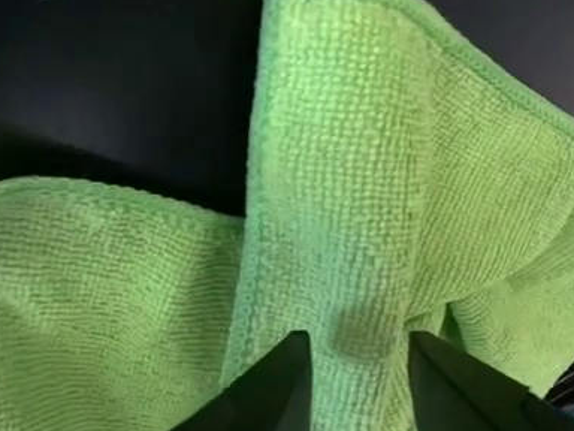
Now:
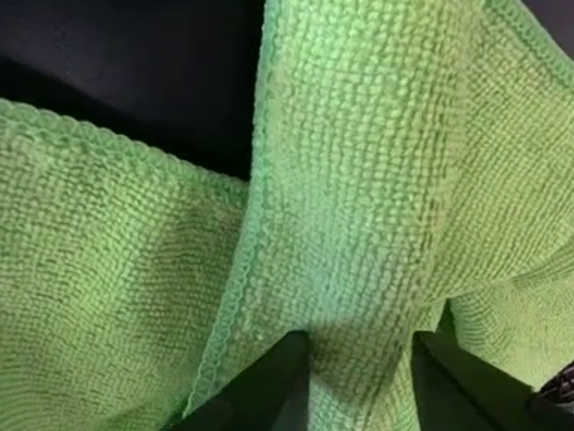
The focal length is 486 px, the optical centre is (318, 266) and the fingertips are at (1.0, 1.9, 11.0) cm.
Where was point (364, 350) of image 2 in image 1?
[371, 354]
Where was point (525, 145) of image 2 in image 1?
[498, 162]
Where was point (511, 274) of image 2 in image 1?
[501, 277]
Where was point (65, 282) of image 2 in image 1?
[115, 320]
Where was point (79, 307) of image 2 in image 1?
[128, 341]
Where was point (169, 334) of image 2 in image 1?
[206, 358]
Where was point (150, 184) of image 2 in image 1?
[180, 232]
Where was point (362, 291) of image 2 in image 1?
[363, 300]
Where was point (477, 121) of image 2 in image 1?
[453, 147]
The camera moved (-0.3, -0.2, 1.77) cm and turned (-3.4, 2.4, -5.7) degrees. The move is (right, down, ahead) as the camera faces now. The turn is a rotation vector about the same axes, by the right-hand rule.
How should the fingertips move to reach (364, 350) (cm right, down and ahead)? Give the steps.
Same point in image 1: (371, 354)
Lens distortion: small
With the camera's turn undone = (371, 354) rotated by (3.4, -2.4, 5.7) degrees = (343, 328)
Shift in y = 328 - 350 = -22 px
Pixels from centre = 328 - 266 = 62 px
Depth = (focal length * move down - pixels from centre * move ahead) / shift = (486 * (-0.2) - 62 * 1.77) / (-22) = (-97.2 - 109.74) / (-22) = -206.94 / (-22) = 9.4 cm
Right of the camera = (x - centre x) * depth / focal length = (364 - 318) * 9.4 / 486 = 0.9 cm
Down from the camera = (y - centre y) * depth / focal length = (350 - 266) * 9.4 / 486 = 1.6 cm
From the fingertips = (right, down, depth) - fingertips = (0.9, 1.6, 9.4) - (1.0, 1.9, 11.0) = (-0.1, -0.3, -1.6) cm
Is that point where the fingertips would close? yes
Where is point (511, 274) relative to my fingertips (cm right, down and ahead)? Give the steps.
Same point in image 1: (501, 277)
Lens distortion: small
With the camera's turn undone = (501, 277) rotated by (3.4, -2.4, 5.7) degrees = (477, 265)
Shift in x = 477 - 511 = -34 px
Pixels from centre = 477 - 318 = 159 px
Depth = (focal length * move right - pixels from centre * move ahead) / shift = (486 * (-0.3) - 159 * 1.77) / (-34) = (-145.8 - 281.43) / (-34) = -427.23 / (-34) = 12.6 cm
Right of the camera = (x - centre x) * depth / focal length = (511 - 318) * 12.6 / 486 = 5.0 cm
Down from the camera = (y - centre y) * depth / focal length = (274 - 266) * 12.6 / 486 = 0.2 cm
From the fingertips = (right, down, depth) - fingertips = (5.0, 0.2, 12.6) - (1.0, 1.9, 11.0) = (4.0, -1.7, 1.6) cm
Is that point where the fingertips would close? no
